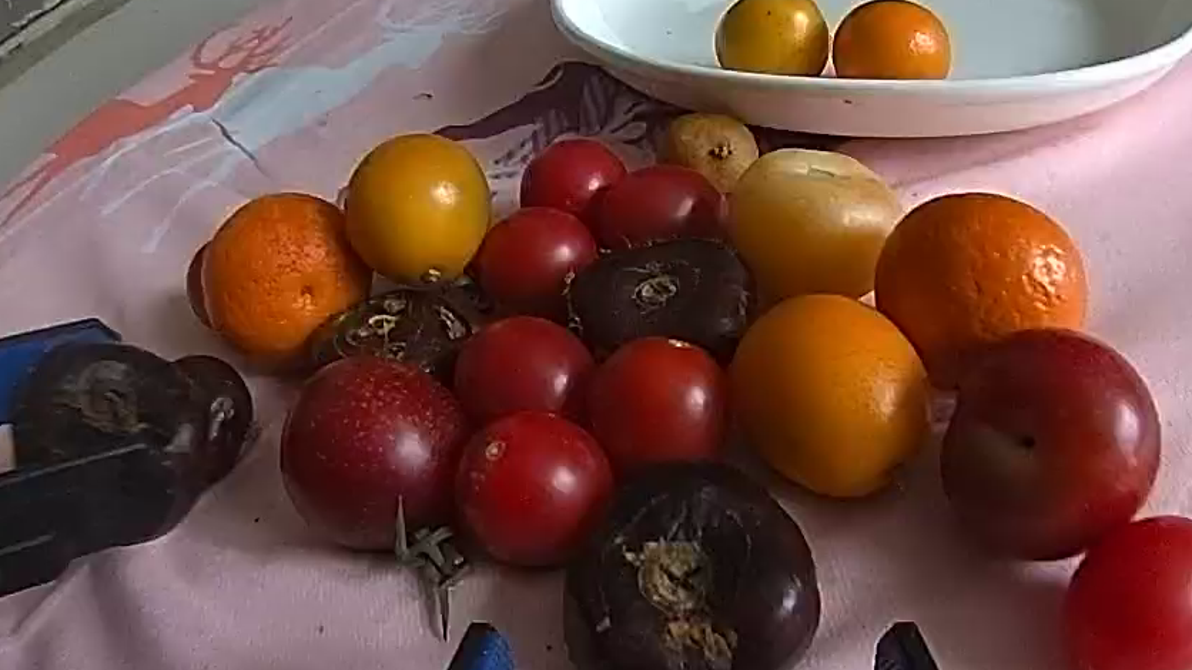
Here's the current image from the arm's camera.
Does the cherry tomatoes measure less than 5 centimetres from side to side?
yes
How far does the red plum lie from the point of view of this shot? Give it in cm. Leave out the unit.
14
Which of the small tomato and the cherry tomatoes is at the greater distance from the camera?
cherry tomatoes
